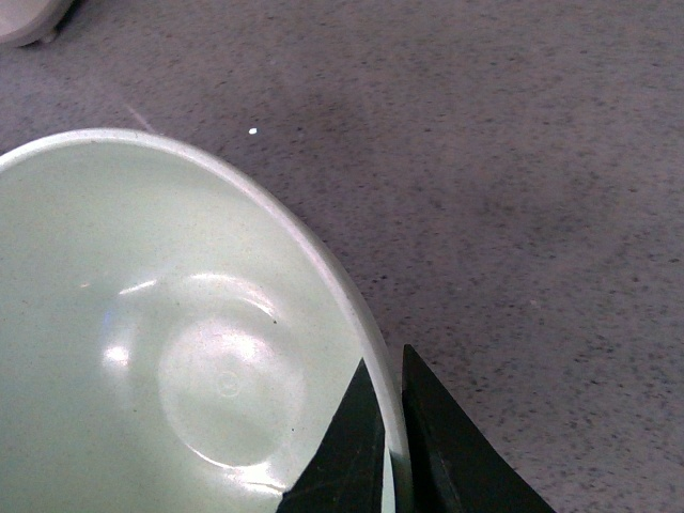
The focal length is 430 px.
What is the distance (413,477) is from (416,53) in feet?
0.86

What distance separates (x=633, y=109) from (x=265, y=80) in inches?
8.83

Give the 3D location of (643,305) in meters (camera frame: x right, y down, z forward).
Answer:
(0.153, 0.022, 0.215)

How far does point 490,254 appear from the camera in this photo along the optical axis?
0.23 metres

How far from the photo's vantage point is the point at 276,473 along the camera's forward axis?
0.442 ft

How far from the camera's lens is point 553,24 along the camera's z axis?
25.9 centimetres

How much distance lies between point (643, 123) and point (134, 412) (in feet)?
0.94

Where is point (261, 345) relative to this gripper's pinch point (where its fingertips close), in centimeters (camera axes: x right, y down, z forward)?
(-3.4, 0.4, 3.5)

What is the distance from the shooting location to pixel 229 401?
5.45 inches

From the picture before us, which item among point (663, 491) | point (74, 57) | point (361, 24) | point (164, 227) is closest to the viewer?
point (164, 227)

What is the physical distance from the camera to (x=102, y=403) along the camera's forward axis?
0.473ft

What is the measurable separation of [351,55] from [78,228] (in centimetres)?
21.6

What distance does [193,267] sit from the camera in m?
0.14

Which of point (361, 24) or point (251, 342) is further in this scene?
point (361, 24)

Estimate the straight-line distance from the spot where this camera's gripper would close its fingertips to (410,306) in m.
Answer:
0.14

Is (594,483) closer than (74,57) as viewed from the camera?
Yes

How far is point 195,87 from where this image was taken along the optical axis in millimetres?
295

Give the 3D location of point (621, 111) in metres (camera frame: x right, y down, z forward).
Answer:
(0.158, -0.085, 0.239)

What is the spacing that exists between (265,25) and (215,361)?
0.834 ft

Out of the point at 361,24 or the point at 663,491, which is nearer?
the point at 663,491

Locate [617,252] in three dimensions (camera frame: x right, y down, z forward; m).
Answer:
(0.145, -0.005, 0.223)

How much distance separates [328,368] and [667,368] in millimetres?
184

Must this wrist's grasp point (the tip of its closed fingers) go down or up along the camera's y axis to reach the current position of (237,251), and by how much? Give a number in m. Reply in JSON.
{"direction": "up", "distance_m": 0.025}

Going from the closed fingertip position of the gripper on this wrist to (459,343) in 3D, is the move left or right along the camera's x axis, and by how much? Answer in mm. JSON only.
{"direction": "right", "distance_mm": 54}

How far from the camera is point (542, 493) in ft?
0.67

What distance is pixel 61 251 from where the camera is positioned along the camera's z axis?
12.8 centimetres

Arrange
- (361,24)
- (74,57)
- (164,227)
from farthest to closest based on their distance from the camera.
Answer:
1. (74,57)
2. (361,24)
3. (164,227)
